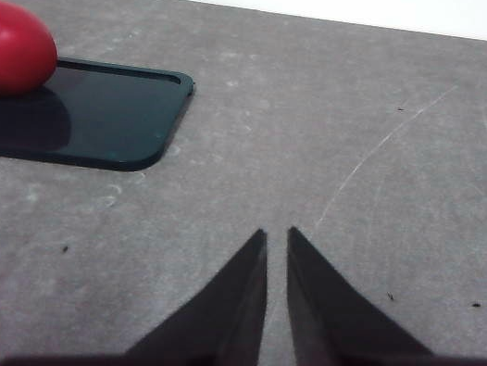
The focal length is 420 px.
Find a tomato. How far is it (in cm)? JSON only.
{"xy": [11, 47], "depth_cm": 33.8}
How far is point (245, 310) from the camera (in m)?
0.084
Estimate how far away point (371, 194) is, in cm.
32.9
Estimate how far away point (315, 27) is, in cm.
65.2
